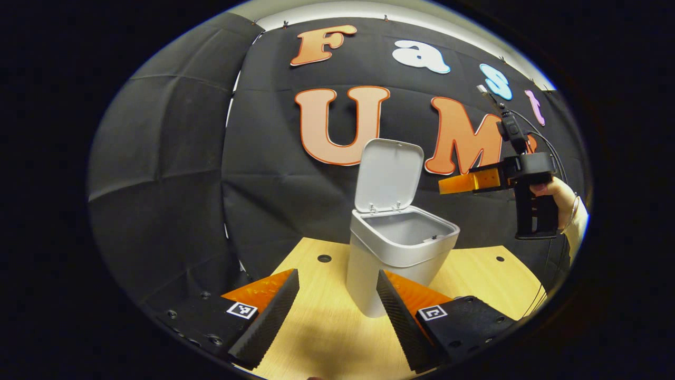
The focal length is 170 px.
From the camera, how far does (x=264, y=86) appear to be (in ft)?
1.73

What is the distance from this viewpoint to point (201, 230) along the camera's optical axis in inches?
21.00

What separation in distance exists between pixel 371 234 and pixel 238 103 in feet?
2.45

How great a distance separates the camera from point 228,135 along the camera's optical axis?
0.56 meters

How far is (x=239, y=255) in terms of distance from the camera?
2.647ft

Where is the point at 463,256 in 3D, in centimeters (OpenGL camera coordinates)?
(64.0, -34.7, -63.4)

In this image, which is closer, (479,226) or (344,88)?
(344,88)

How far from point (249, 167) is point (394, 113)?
0.62m

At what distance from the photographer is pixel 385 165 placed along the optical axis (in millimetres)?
444

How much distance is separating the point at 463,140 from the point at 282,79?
0.80m

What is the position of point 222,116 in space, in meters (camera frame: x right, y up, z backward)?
(-0.496, 0.388, -0.524)

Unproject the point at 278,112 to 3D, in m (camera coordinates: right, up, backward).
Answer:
(-0.245, 0.395, -0.593)

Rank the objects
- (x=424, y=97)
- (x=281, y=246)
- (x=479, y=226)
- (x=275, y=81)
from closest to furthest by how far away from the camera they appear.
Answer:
1. (x=424, y=97)
2. (x=275, y=81)
3. (x=479, y=226)
4. (x=281, y=246)

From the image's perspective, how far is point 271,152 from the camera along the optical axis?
64.7 cm

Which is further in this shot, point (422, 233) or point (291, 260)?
point (291, 260)

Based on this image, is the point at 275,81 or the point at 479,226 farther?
the point at 479,226

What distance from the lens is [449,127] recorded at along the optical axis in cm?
47.9

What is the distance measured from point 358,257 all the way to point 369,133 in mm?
460

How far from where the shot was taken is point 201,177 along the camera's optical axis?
1.686 ft

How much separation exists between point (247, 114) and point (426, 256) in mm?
814

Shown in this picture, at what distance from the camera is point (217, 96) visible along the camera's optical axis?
1.456 feet

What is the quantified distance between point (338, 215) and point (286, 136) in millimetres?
457

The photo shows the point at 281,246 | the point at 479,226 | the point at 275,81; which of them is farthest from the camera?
the point at 281,246
